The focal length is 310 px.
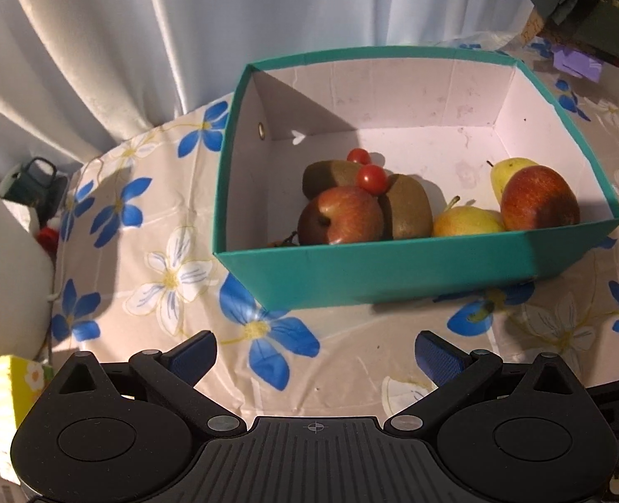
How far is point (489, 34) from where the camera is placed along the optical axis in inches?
16.06

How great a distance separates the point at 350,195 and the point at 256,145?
0.363 ft

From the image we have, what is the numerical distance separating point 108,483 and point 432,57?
34.9 centimetres

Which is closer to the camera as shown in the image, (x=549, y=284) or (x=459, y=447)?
(x=459, y=447)

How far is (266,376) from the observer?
0.758ft

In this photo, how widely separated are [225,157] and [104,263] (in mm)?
226

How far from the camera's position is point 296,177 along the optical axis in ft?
1.03

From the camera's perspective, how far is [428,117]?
31.4 cm

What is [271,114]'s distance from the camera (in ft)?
1.02

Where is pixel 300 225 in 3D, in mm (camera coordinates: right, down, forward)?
(-7, -20, 241)

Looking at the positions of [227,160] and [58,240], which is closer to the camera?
[227,160]

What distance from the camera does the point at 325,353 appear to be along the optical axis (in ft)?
0.77

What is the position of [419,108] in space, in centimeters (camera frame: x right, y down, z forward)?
(12.2, -16.0, 30.5)

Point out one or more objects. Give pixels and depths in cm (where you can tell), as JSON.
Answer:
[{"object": "yellow pear", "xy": [509, 173]}, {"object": "bigger red apple", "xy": [540, 200], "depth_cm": 16.5}]

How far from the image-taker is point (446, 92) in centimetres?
28.1

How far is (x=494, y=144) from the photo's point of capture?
305 mm

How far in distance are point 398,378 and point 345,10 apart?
0.48 m

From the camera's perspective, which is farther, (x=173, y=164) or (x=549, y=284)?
(x=173, y=164)
